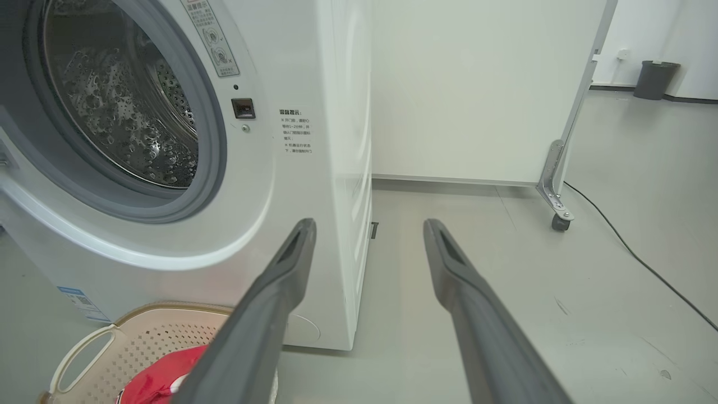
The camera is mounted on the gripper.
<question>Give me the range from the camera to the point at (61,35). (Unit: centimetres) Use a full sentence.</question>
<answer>The camera sees the point at (61,35) at a depth of 39 centimetres.</answer>
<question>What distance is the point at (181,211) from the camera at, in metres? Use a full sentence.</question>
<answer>From where the picture was taken, the point at (181,211) is about 0.38 metres away.</answer>
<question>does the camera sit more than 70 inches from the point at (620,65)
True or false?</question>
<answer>True</answer>
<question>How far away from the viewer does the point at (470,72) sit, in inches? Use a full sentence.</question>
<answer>Looking through the camera, the point at (470,72) is about 31 inches away.</answer>
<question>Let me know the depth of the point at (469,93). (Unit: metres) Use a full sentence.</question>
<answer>Looking through the camera, the point at (469,93) is about 0.82 metres away.</answer>
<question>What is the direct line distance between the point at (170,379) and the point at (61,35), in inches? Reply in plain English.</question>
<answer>Straight-line distance, the point at (170,379) to the point at (61,35): 22 inches.</answer>
